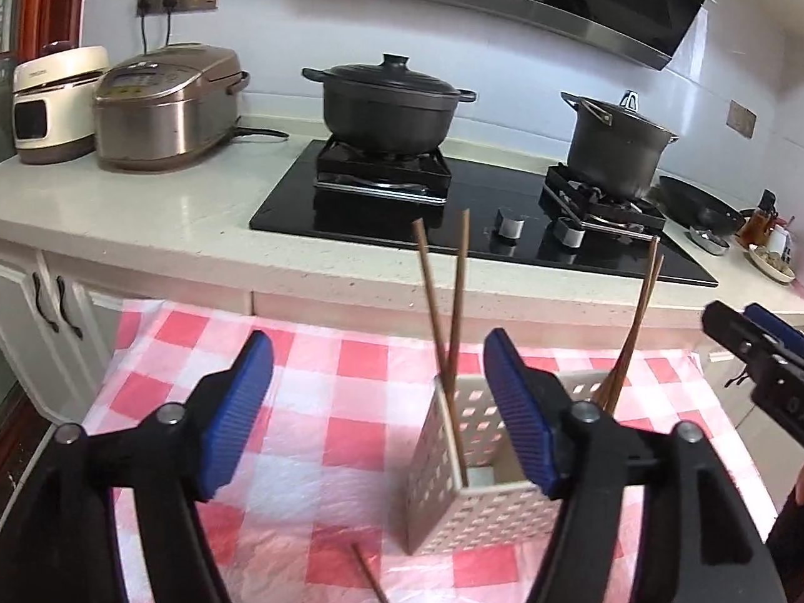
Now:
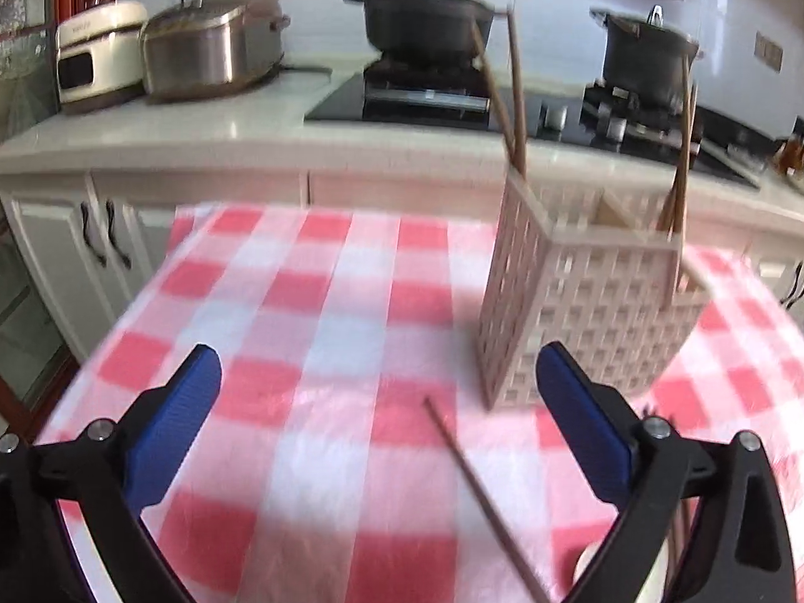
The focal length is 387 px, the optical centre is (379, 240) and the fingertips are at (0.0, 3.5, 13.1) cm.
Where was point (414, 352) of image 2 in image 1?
[347, 493]
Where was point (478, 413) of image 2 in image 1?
[401, 556]
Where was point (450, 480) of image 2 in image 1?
out of view
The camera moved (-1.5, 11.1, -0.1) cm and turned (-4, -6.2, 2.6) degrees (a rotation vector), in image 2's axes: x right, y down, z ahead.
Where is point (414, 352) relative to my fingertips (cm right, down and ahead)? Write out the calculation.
Same point in image 1: (347, 493)
Lens distortion: too large to triangulate
Depth: about 29.2 cm
Right of the camera: about 2.8 cm
Down from the camera: about 8.7 cm
From the fingertips = (right, down, depth) - fingertips = (2.8, 8.7, 29.2) - (0.0, 3.5, 13.1) = (2.8, 5.2, 16.1) cm
Would closing now pinch that exact spot? no
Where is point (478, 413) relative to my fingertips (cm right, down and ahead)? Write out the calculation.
Same point in image 1: (401, 556)
Lens distortion: too large to triangulate
Depth: about 24.2 cm
Right of the camera: about 6.9 cm
Down from the camera: about 12.0 cm
From the fingertips = (right, down, depth) - fingertips = (6.9, 12.0, 24.2) - (0.0, 3.5, 13.1) = (6.9, 8.5, 11.1) cm
Would closing now pinch that exact spot? no
